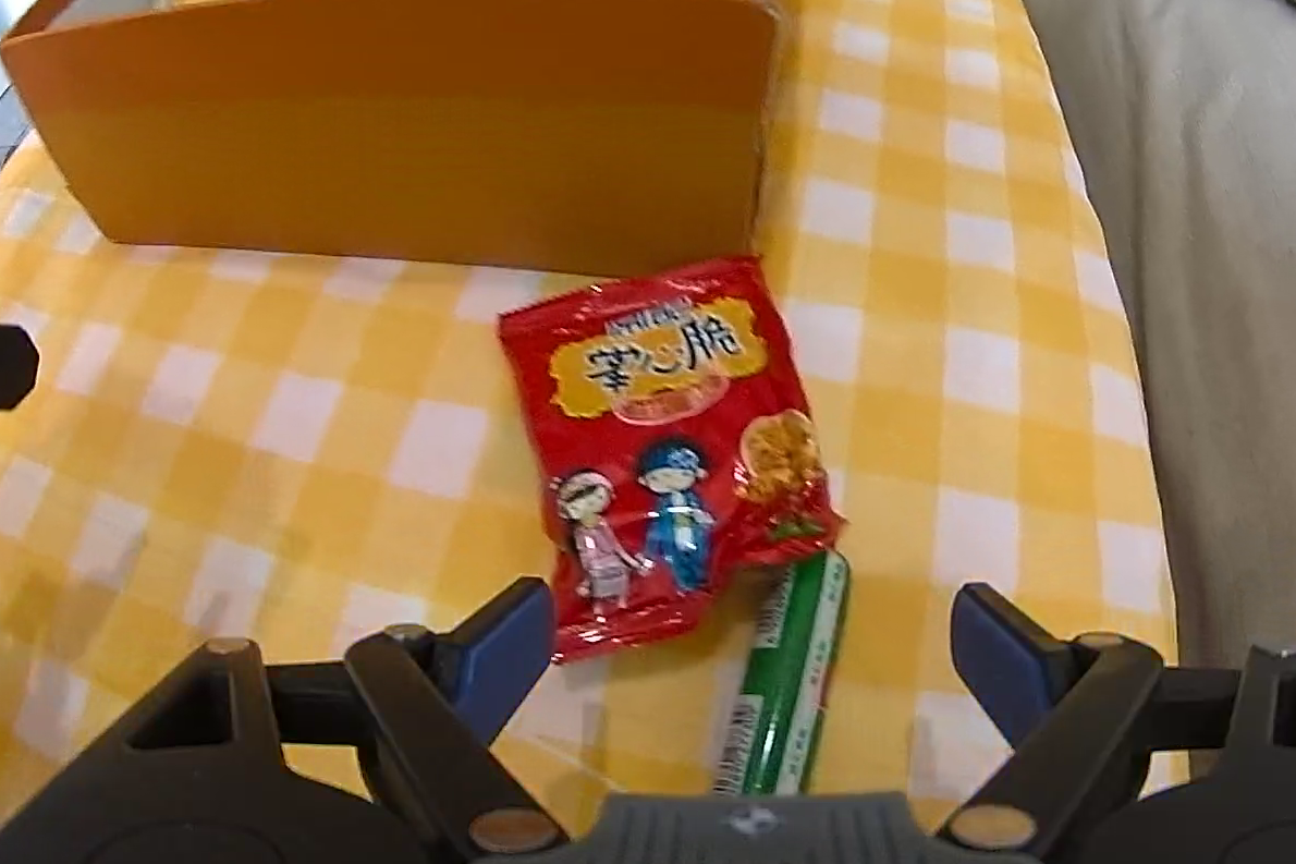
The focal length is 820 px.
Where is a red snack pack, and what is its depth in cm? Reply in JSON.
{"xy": [661, 397], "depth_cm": 23.1}
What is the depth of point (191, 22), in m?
0.186
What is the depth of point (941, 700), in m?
0.215
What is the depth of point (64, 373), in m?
0.242
